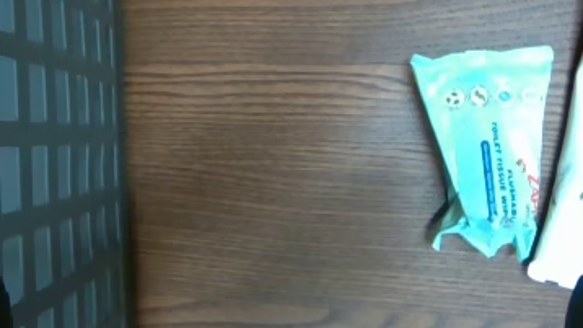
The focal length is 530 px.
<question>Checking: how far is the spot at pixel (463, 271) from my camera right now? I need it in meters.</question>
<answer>Along the camera's viewing axis, the spot at pixel (463, 271) is 0.352 meters out.</answer>
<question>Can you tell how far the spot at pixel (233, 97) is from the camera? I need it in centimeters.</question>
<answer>From the lens, the spot at pixel (233, 97) is about 36.4 centimeters away.</answer>
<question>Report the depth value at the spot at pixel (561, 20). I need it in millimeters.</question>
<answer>From where the picture was taken, the spot at pixel (561, 20) is about 334 millimeters away.</answer>
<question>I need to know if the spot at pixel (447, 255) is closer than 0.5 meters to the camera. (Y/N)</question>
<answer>Y</answer>
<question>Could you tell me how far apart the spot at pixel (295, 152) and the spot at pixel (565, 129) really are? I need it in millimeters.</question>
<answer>The 3D distance between the spot at pixel (295, 152) and the spot at pixel (565, 129) comes to 172 millimeters.</answer>
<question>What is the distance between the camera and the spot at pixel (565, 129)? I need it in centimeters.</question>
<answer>Relative to the camera, the spot at pixel (565, 129) sits at a depth of 33.3 centimeters.</answer>
